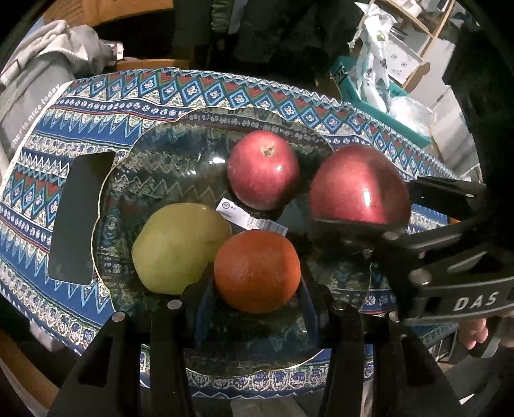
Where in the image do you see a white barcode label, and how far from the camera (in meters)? (249, 219), 0.197 m
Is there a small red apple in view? Yes
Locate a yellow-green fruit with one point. (180, 247)
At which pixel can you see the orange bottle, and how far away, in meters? Orange bottle not visible
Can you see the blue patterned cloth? Yes
